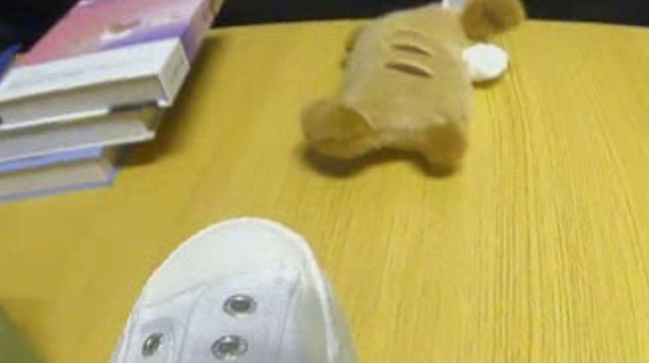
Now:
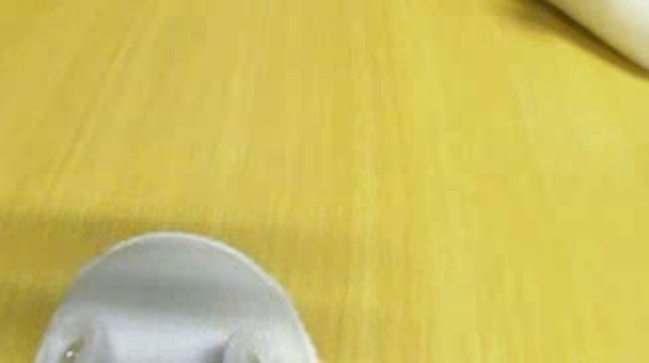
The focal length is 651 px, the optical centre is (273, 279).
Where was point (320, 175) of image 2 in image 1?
out of view
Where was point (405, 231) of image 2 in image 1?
out of view
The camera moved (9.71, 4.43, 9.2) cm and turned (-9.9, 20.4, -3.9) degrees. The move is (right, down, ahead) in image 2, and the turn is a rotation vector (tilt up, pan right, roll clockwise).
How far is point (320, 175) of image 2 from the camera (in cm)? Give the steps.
Same point in image 1: out of view, so can't triangulate
Depth ≈ 26.6 cm
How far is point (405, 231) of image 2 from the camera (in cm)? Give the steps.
Same point in image 1: out of view, so can't triangulate
Depth ≈ 25.4 cm
